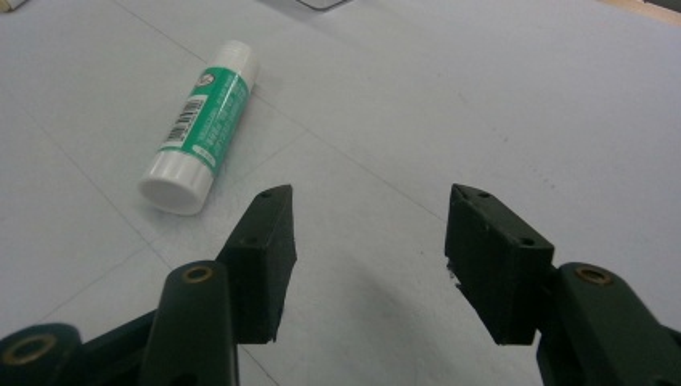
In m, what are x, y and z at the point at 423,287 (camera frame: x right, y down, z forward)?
(0.033, 0.037, 0.137)

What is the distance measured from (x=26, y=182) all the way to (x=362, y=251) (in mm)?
152

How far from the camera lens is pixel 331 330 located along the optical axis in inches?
4.93

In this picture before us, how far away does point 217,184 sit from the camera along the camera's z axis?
16.0cm

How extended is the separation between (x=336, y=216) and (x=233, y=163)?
57 mm

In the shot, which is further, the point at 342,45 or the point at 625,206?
the point at 342,45

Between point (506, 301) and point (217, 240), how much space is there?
0.110 metres

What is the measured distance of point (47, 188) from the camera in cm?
15.3

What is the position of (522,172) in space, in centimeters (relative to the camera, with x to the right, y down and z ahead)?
(9.4, -1.1, 17.8)

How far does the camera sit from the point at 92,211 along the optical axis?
147mm

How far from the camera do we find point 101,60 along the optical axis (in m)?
0.210

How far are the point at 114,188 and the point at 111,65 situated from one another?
0.325 feet

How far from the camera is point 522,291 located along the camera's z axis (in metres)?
0.072

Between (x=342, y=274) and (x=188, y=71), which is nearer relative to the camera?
(x=342, y=274)

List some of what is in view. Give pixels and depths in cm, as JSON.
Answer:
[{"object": "glue stick", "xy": [199, 127], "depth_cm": 14.5}]

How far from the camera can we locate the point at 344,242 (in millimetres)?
147

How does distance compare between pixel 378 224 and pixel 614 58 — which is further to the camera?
pixel 614 58

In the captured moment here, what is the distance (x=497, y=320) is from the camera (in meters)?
0.077
